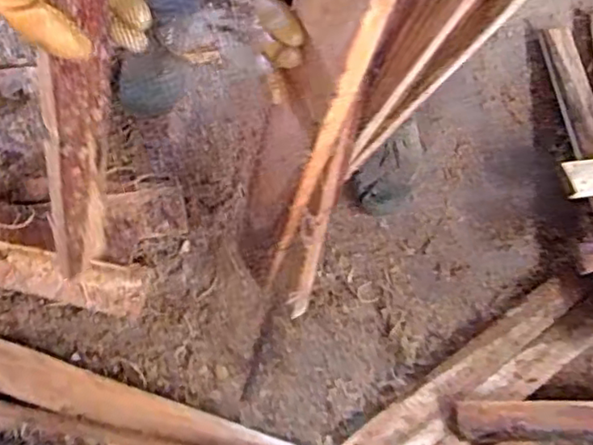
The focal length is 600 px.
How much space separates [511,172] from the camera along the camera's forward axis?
2.890ft

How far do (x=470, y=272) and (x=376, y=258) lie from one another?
0.133 meters

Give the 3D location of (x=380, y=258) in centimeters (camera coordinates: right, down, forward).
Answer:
(11.7, 4.5, 85.6)

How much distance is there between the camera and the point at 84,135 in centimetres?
49.7

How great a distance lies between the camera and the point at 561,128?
2.870ft

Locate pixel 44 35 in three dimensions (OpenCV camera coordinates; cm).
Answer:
(-15.6, -11.7, 36.6)

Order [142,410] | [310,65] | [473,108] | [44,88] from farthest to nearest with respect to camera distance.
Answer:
[473,108]
[142,410]
[44,88]
[310,65]

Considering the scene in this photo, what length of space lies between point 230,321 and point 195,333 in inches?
1.92

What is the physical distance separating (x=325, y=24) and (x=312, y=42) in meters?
0.026

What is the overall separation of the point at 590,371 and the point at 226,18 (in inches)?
28.77

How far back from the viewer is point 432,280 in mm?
855

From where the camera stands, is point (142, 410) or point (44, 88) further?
point (142, 410)

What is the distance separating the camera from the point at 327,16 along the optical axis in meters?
0.339

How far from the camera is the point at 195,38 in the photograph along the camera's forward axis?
0.916 m

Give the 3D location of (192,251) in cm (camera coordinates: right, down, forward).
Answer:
(-14.1, 3.4, 85.2)

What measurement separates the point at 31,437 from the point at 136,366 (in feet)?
0.449

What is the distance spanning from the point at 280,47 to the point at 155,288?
538mm

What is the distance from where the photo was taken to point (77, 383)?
795mm

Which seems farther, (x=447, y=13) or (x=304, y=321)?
(x=304, y=321)

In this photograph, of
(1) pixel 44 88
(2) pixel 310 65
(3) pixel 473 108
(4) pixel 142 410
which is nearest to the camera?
(2) pixel 310 65

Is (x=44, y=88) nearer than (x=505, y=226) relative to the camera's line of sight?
Yes

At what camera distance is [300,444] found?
32.01 inches

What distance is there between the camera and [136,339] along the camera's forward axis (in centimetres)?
83.8
